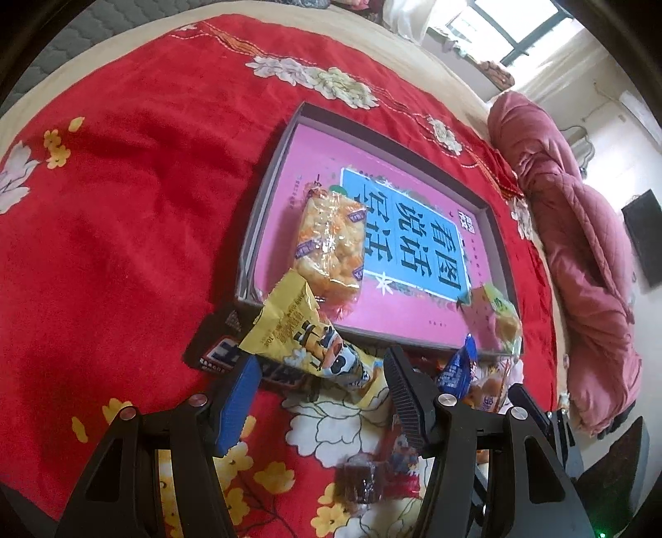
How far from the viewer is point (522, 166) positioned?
0.545 metres

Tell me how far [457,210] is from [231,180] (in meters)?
0.290

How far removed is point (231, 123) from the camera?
189mm

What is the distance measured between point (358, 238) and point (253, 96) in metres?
0.210

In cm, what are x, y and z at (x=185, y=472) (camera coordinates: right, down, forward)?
(-3.6, 4.8, 4.4)

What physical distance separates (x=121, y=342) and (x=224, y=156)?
0.153 metres

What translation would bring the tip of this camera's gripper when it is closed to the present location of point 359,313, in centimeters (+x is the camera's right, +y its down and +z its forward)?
(2.5, -1.3, 5.5)

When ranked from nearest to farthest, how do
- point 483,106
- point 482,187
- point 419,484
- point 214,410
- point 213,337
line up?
point 214,410 < point 213,337 < point 419,484 < point 482,187 < point 483,106

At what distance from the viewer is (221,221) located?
16.5 centimetres

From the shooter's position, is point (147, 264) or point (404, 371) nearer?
point (404, 371)

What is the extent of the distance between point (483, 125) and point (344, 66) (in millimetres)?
700

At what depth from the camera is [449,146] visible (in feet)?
1.275

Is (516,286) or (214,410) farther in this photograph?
(516,286)

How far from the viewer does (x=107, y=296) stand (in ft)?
0.338

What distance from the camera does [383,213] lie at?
0.238 metres

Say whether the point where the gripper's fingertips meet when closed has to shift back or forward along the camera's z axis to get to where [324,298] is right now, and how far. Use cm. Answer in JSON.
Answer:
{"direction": "forward", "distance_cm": 2.5}

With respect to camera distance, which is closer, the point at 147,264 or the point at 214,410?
the point at 214,410

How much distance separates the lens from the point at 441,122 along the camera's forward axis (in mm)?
411

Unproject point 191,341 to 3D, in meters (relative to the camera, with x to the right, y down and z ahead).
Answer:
(-0.072, 0.031, 0.122)

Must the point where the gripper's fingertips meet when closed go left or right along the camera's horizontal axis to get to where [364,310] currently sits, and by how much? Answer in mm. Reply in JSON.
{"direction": "right", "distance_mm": 29}

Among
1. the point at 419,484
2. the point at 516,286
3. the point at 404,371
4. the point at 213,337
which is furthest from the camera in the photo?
the point at 516,286

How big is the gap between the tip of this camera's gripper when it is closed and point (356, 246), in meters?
0.073

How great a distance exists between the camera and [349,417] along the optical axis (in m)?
0.157

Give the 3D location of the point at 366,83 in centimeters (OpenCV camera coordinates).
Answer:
(7.2, -35.3, 34.6)

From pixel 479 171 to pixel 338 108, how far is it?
307 millimetres

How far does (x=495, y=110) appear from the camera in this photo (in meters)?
0.541

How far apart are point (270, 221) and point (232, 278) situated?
0.053 metres
